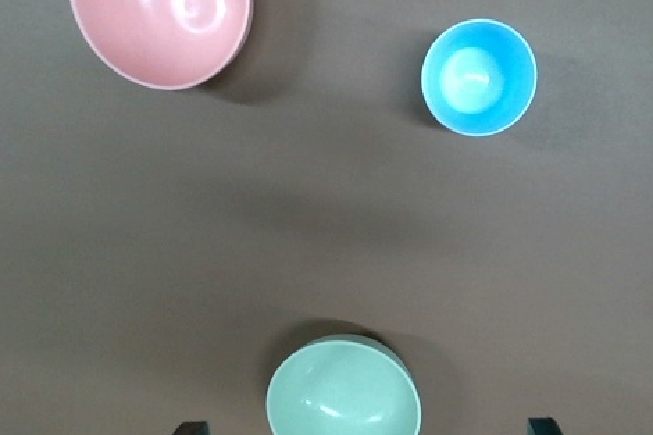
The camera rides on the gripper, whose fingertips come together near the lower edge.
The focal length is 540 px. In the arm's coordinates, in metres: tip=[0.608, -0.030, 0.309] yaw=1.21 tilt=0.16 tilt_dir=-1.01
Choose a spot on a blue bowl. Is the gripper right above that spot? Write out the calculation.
Blue bowl: pixel (478, 71)
Spot straight below the gripper: (423, 213)
Offset right in the image ≈ 0.045 m
Offset up in the image ≈ 0.118 m
Image right, in the arm's axes = (cos(yaw), sin(yaw)) = (cos(1.21), sin(1.21)) = (0.353, 0.936)
Image up, in the arm's axes = (-sin(yaw), cos(yaw)) = (-0.936, 0.353)
Move = offset right * image right + offset up * image up = 0.045 * (0.353, 0.936) + 0.118 * (-0.936, 0.353) = (-0.095, 0.084) m
New position = tip + move = (0.608, -0.030) + (-0.095, 0.084) = (0.513, 0.054) m
Distance to move = sqrt((-0.095)^2 + 0.084^2) = 0.127 m
Lined up (within 0.02 m)? 0.127 >= 0.02, so no
